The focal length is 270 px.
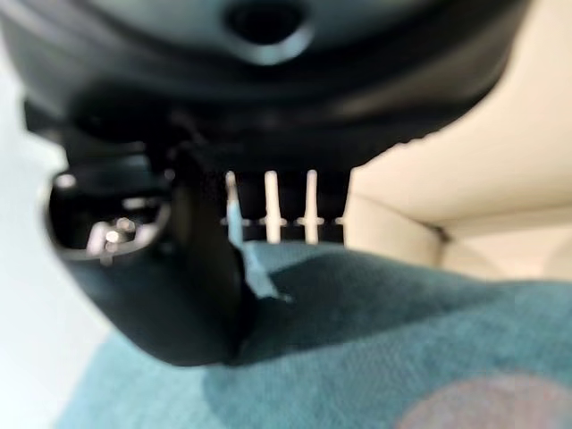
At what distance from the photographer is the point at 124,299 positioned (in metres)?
0.060

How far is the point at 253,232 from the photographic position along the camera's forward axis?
128 mm

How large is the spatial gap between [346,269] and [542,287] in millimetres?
56

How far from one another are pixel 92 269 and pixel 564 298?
0.116 m

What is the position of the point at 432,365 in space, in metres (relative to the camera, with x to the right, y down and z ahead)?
(0.041, 0.040, 0.076)

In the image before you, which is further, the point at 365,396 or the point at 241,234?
the point at 241,234

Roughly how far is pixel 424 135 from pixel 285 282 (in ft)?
0.195

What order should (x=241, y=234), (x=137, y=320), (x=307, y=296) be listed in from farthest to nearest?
1. (x=241, y=234)
2. (x=307, y=296)
3. (x=137, y=320)

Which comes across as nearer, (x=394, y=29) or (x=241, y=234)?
(x=394, y=29)

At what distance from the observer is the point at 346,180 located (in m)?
0.112

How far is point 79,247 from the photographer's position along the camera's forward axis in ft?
0.199

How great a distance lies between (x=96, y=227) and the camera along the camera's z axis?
0.205ft

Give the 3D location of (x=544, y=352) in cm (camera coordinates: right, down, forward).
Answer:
(6.6, 3.3, 6.8)

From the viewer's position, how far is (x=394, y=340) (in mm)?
84

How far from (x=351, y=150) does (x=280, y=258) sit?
0.161 feet

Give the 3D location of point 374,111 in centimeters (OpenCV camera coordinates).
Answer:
(1.8, -2.2, 5.3)

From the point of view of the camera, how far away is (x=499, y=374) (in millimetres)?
69

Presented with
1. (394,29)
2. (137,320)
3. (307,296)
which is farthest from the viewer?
(307,296)

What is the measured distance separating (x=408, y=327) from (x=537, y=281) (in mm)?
40

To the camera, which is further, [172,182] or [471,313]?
[471,313]

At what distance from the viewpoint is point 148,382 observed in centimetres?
10.4

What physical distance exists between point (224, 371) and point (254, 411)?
17 millimetres

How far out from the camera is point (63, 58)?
0.129 ft
